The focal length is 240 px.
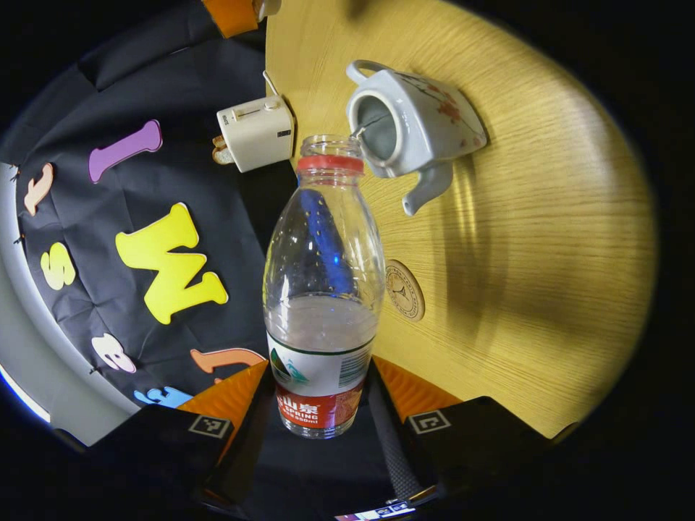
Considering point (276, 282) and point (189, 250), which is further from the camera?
point (189, 250)

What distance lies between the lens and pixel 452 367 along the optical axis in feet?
0.810

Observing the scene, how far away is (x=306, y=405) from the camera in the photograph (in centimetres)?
10.3

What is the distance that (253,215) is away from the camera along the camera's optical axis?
0.641 meters

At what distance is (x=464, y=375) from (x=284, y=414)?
21.8 centimetres

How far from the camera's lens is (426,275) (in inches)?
9.71

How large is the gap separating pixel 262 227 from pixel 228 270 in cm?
18.1

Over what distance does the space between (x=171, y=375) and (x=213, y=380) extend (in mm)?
181

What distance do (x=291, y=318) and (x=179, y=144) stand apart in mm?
833

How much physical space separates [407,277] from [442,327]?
85 millimetres

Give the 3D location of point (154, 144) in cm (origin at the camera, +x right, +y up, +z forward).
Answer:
(-63.9, 46.8, 48.3)

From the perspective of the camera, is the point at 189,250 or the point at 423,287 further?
the point at 189,250

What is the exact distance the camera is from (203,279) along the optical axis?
606 millimetres

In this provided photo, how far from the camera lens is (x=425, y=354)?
309mm

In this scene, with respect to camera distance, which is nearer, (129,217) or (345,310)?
(345,310)

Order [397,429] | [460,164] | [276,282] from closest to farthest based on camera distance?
1. [397,429]
2. [276,282]
3. [460,164]

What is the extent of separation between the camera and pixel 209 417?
5.8 centimetres

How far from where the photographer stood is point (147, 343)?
544mm

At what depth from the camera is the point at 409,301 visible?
31.1 centimetres

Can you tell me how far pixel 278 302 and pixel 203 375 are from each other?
814 millimetres

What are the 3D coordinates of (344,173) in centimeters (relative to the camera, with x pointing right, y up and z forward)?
(0.0, 4.4, 9.7)

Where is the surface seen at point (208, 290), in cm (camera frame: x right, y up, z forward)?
(-41.9, -10.3, 60.8)

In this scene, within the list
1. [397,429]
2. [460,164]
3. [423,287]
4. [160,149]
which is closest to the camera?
[397,429]
